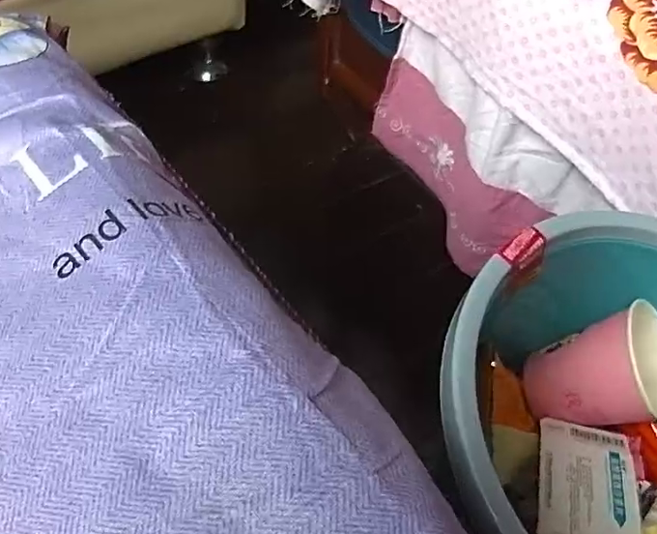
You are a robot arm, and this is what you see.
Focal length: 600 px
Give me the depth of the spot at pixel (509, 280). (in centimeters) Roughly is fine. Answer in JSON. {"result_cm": 28}
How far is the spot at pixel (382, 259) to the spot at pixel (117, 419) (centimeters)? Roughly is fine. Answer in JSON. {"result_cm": 74}
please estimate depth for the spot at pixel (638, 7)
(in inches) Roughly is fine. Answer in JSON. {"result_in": 13}
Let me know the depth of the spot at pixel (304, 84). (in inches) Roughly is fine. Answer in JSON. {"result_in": 46}
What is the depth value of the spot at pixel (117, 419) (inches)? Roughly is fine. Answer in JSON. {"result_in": 6}
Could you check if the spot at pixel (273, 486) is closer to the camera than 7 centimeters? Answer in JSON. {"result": false}
